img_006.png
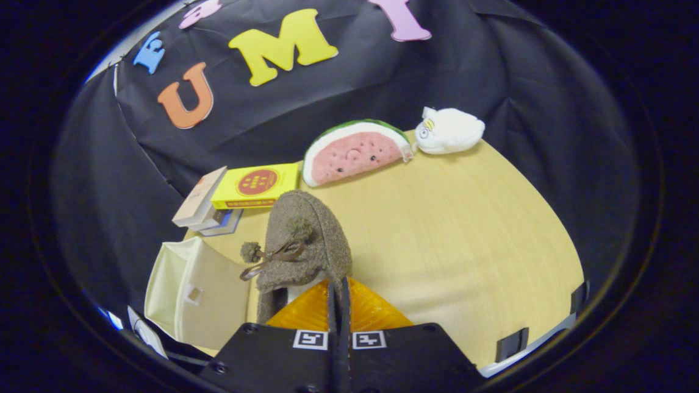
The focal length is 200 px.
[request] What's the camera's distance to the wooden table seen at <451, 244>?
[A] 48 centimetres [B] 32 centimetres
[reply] B
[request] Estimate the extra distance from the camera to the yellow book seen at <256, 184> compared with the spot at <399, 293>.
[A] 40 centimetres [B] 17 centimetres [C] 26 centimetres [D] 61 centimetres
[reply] C
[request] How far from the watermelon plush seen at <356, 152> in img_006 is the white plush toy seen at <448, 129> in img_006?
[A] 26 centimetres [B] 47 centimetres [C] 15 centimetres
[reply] A
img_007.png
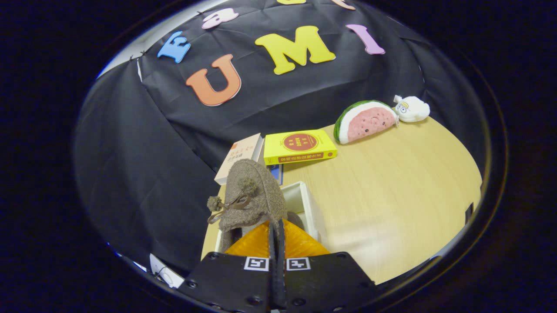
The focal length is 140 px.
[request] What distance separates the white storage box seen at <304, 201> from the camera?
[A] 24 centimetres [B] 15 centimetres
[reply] A
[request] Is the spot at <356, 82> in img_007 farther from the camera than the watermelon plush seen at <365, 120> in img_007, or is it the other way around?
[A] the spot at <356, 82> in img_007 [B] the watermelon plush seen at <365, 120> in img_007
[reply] A
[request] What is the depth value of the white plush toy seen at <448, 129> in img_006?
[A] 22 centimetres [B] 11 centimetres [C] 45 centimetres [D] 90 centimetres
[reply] C
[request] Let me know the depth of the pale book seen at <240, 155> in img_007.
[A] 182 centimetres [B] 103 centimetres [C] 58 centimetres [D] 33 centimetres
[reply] C
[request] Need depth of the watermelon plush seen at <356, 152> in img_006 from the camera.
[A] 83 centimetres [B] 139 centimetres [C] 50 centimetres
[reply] C
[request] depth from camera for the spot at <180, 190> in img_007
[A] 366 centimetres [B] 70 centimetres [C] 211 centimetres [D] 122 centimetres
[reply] B
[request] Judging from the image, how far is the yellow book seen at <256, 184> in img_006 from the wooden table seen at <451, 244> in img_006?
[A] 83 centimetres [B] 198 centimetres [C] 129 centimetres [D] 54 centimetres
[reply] D
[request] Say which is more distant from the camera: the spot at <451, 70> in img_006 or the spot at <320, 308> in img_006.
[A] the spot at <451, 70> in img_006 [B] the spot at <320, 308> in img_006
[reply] A
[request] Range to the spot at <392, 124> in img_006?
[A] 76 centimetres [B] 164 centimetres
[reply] A
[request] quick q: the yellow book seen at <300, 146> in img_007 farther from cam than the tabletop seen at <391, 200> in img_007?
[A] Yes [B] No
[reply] A
